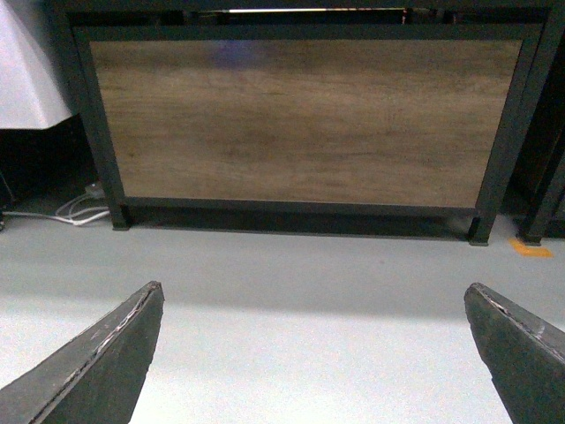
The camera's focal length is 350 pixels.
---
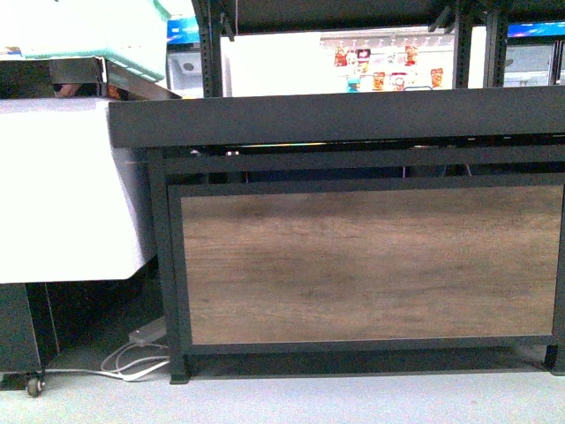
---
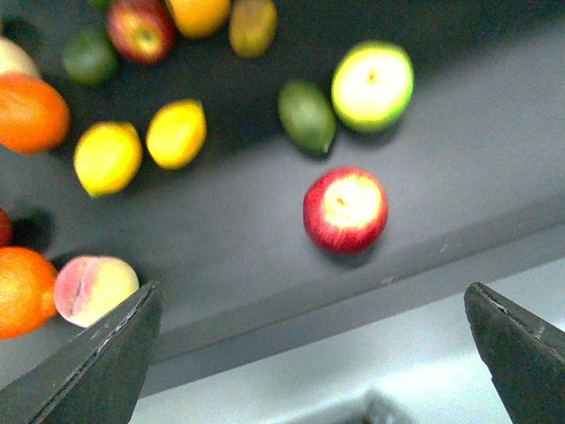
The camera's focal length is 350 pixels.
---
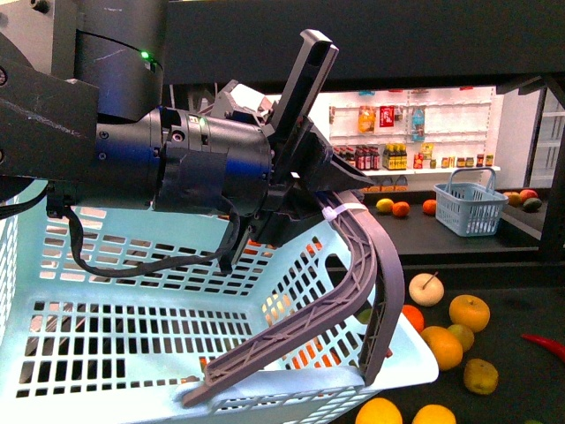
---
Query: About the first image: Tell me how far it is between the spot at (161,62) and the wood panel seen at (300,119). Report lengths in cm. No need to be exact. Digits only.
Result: 34
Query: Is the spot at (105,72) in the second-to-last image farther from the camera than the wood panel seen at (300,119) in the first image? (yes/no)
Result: no
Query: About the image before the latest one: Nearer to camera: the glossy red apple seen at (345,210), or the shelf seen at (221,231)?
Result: glossy red apple
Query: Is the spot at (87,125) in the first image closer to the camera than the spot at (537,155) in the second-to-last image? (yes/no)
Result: no
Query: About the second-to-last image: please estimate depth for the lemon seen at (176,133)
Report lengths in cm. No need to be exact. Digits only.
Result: 39
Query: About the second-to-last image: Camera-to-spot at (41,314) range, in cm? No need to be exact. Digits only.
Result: 37
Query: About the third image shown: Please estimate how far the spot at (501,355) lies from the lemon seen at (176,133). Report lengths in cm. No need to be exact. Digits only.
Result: 38
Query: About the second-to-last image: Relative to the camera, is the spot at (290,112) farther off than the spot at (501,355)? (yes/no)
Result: yes
